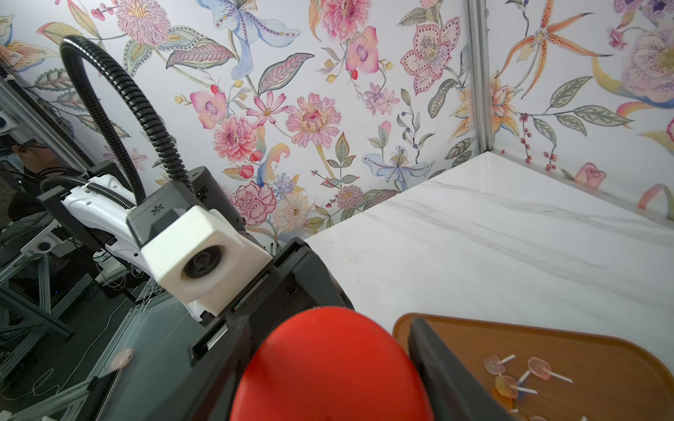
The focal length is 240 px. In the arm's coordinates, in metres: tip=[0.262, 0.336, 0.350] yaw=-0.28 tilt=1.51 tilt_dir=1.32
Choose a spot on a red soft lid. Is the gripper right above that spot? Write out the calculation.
Red soft lid: pixel (328, 364)
Going straight down, the gripper lands at: (330, 336)
Offset right in the picture ≈ 0.006 m
Offset up in the picture ≈ -0.019 m
Picture right, in the arm's axes = (cos(yaw), sin(yaw)) = (cos(-0.28), sin(-0.28)) = (0.961, -0.276)
Picture up, in the arm's axes = (-sin(yaw), cos(yaw)) = (0.276, 0.961)
Move = offset right × picture right + offset up × picture up = 0.006 × (0.961, -0.276) + (-0.019) × (0.276, 0.961) = (0.001, -0.020) m
New position = tip + move = (0.262, 0.336) + (0.001, -0.020) = (0.263, 0.316) m
Length of the move = √(0.001² + (-0.020)²) = 0.02002 m
Lined up (within 0.02 m)? 0.02002 ≥ 0.02, so no
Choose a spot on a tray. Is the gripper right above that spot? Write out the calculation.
Tray: pixel (601, 350)
Going straight down, the gripper lands at: (330, 336)
Offset right in the picture ≈ 0.241 m
Offset up in the picture ≈ 0.117 m (as if seen from straight overhead; perspective puts the point's pixel below the landing spot)
Picture right, in the arm's axes = (cos(yaw), sin(yaw)) = (cos(-0.28), sin(-0.28)) = (0.961, -0.276)
Picture up, in the arm's axes = (-sin(yaw), cos(yaw)) = (0.276, 0.961)
Move = offset right × picture right + offset up × picture up = 0.241 × (0.961, -0.276) + 0.117 × (0.276, 0.961) = (0.264, 0.046) m
New position = tip + move = (0.262, 0.336) + (0.264, 0.046) = (0.526, 0.382) m
Length of the move = √(0.264² + 0.046²) = 0.268 m
Lined up (within 0.02 m)? 0.268 ≥ 0.02, so no
